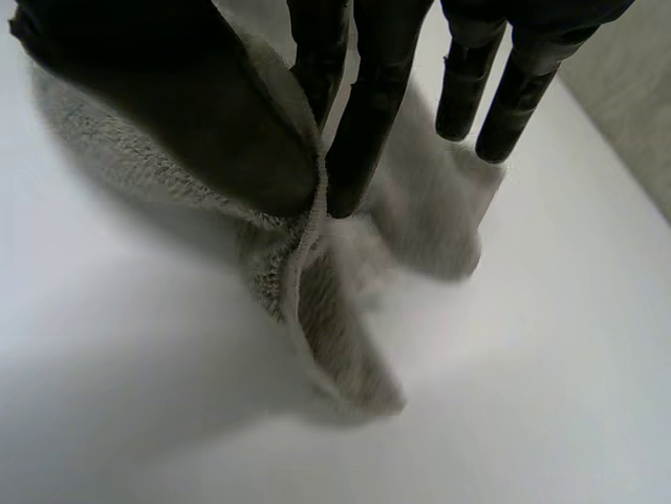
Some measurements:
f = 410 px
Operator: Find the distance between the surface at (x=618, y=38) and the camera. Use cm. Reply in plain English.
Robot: The estimated depth of the surface at (x=618, y=38) from the camera is 59.8 cm.
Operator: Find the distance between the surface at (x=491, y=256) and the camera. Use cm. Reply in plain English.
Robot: The estimated depth of the surface at (x=491, y=256) from the camera is 33.5 cm.
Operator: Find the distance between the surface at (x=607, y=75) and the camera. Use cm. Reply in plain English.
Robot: The estimated depth of the surface at (x=607, y=75) from the camera is 61.3 cm.
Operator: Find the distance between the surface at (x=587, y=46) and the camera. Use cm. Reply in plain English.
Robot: The estimated depth of the surface at (x=587, y=46) from the camera is 63.0 cm.
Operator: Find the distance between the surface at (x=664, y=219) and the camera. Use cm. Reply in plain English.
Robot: The estimated depth of the surface at (x=664, y=219) from the camera is 56.7 cm.
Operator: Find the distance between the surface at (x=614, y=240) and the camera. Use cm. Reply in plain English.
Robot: The estimated depth of the surface at (x=614, y=240) from the camera is 46.0 cm.
